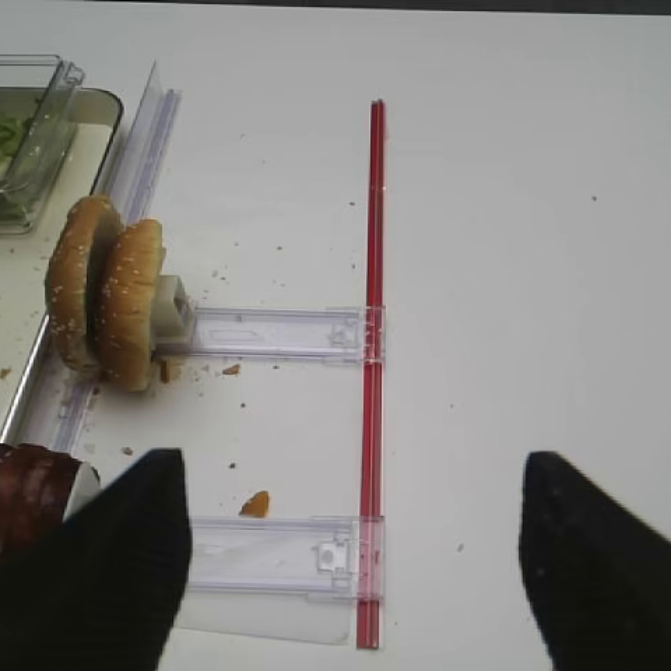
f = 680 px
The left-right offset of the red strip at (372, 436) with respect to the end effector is 1 cm right.
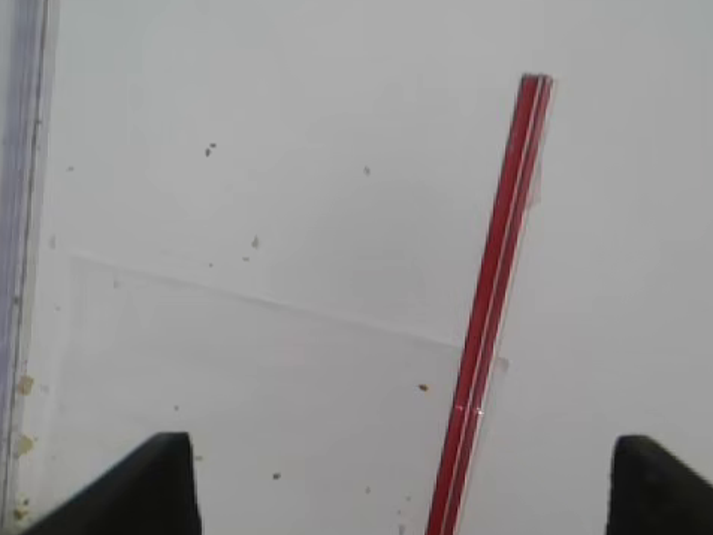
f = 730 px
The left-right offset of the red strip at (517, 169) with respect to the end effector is 4 cm right.
